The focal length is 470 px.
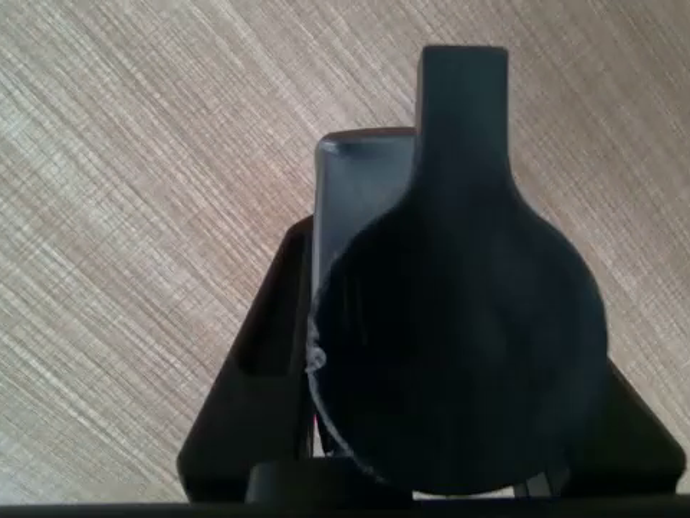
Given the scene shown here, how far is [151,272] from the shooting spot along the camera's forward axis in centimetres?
17.2

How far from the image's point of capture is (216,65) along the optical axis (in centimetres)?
16.3

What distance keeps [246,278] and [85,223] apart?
0.06 metres

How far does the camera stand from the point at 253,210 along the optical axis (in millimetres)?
173

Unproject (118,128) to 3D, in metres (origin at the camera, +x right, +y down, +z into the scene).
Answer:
(-0.078, -0.045, 0.162)

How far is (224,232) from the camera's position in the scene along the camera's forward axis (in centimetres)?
17.3

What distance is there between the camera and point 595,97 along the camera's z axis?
18.3cm

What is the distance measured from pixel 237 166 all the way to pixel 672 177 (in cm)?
17.7

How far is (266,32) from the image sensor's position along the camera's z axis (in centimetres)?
16.3

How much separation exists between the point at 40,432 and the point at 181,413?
0.169 feet

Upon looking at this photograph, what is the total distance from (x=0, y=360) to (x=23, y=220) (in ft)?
0.17

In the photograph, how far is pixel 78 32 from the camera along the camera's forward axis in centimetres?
15.5

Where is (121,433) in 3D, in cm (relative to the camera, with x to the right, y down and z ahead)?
(-8.6, 6.7, 18.0)

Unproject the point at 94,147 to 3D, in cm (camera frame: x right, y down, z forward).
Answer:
(-8.6, -3.8, 16.2)

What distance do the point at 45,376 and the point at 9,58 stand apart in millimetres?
111

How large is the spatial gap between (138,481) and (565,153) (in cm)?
21.3

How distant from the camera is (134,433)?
181 millimetres

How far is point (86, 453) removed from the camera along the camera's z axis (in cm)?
18.0
